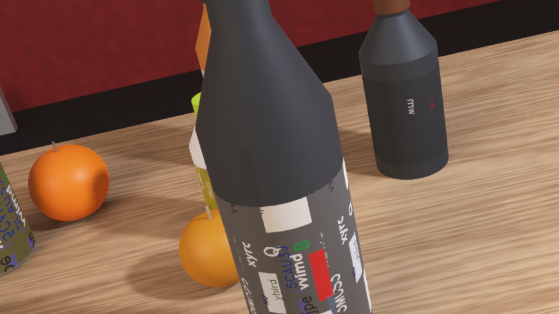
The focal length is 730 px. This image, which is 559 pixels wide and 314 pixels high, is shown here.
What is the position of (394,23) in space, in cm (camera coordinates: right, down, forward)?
(9.4, -10.9, 59.7)

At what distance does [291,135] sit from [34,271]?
37.6cm

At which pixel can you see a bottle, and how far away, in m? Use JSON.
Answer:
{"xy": [403, 91], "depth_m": 0.608}

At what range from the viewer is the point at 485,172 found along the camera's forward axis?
636 millimetres

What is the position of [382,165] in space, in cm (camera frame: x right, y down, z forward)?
(9.3, 0.8, 66.1)

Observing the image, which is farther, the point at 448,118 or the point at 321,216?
the point at 448,118

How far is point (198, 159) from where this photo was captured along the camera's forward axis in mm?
586

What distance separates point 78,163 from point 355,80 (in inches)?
13.41

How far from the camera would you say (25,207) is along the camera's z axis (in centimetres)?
75.3

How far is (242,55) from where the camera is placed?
359 mm

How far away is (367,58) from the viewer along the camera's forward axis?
24.04 inches

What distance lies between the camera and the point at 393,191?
64.1cm

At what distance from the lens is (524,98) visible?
73.6cm

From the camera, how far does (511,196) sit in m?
0.599

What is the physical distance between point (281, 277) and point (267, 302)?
24mm

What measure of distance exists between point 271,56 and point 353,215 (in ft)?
0.375

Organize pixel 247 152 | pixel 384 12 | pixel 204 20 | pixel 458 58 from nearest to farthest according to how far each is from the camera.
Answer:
pixel 247 152 → pixel 384 12 → pixel 204 20 → pixel 458 58

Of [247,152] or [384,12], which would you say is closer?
[247,152]
